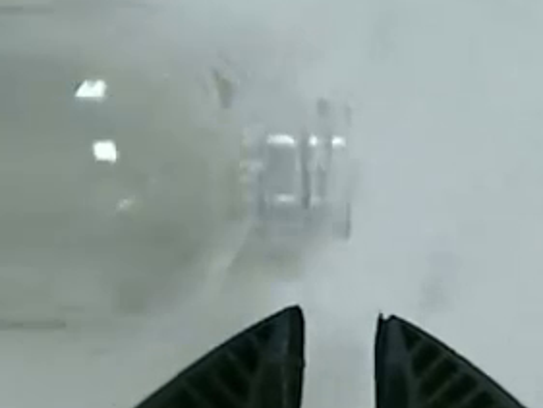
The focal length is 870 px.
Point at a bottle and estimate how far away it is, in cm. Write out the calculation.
Pixel: (57, 165)
Opposite edges: (48, 10), (48, 325)
Size in pixels = 325 - 10 = 315 px
True size ~ 5.7 cm
Distance = focal length * true size / size in pixels = 870 * 5.7 / 315 = 15.7 cm
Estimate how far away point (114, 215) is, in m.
0.15
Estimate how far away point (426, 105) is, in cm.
14.7
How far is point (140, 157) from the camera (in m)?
0.15
